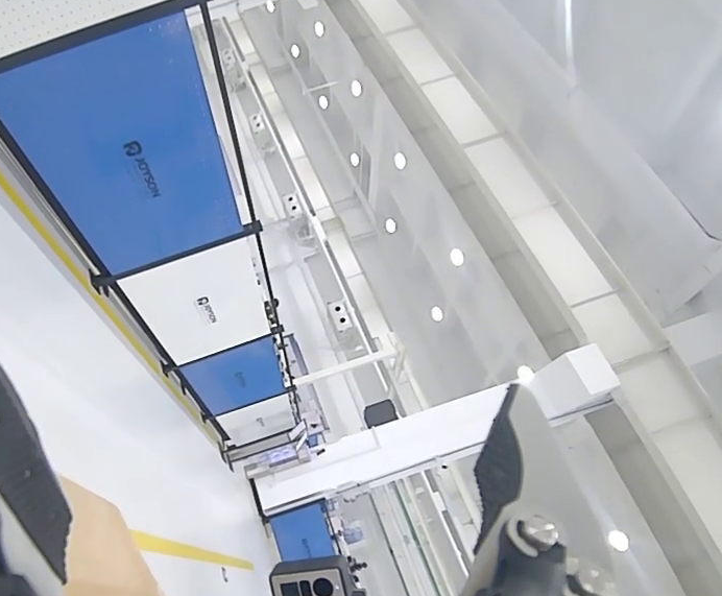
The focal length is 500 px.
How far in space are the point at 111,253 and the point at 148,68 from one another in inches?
47.56

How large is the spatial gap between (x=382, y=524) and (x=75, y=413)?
5.954 meters

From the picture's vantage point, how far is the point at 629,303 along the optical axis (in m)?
5.468

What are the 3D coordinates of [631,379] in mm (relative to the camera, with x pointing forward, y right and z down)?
(5199, 2547, 794)

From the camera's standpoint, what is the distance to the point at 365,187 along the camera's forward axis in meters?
7.942

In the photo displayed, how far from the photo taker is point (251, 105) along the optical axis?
7439 mm

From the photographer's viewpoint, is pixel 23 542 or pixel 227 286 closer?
pixel 23 542

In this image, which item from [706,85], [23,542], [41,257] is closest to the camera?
[23,542]

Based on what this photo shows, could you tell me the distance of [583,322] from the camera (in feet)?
17.756

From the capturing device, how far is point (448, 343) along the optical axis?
765.0 centimetres

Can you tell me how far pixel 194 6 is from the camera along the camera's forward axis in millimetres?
2096

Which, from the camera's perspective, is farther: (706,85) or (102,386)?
(706,85)

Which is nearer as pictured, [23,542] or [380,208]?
[23,542]

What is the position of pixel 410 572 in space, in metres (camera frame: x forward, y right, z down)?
(6.882, 0.747, 3.878)

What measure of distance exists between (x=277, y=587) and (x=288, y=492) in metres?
6.410

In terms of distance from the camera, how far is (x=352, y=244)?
7805 millimetres

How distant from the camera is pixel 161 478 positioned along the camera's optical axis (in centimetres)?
313.6

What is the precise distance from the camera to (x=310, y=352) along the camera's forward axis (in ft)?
23.920

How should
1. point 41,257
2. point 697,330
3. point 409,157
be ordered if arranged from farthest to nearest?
point 409,157
point 697,330
point 41,257

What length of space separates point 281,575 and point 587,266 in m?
5.758

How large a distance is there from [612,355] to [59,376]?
4.965m

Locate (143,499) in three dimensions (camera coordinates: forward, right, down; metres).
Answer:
(2.630, -1.247, 1.172)

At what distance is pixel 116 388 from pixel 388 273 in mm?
5412
